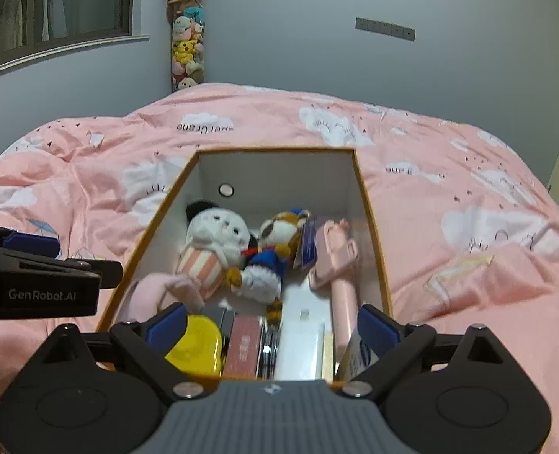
the spot at pixel (103, 222) depth (from camera) (cm): 41.1
far object the spot at pixel (412, 328) vs the spot at pixel (236, 169): spot at pixel (236, 169)
the spot at pixel (444, 217) camera depth (cm): 36.8
